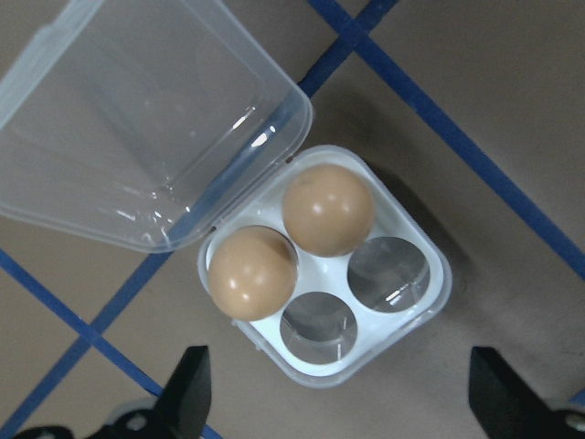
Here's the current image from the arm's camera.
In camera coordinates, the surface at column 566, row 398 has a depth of 25.2 cm.
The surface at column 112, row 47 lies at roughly 22.5 cm from the camera.
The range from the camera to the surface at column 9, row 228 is 25.7 cm.
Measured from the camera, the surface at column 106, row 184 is 24.4 cm away.
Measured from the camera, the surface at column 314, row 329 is 25.3 cm away.
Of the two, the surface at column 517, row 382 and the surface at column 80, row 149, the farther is the surface at column 80, row 149.
